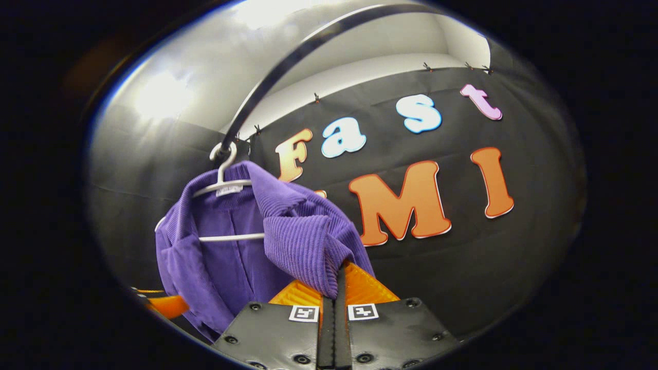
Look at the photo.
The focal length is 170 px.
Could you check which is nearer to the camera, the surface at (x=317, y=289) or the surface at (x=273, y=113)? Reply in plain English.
the surface at (x=317, y=289)

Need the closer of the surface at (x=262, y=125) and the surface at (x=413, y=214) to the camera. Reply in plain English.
The surface at (x=413, y=214), I think.

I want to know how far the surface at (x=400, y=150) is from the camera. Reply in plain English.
I'd say 570 mm.

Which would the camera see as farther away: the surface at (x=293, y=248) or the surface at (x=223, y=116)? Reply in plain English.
Looks like the surface at (x=223, y=116).

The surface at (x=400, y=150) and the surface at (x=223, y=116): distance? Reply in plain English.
Roughly 2431 mm.

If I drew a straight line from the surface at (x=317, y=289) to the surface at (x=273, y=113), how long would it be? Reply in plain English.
approx 1841 mm

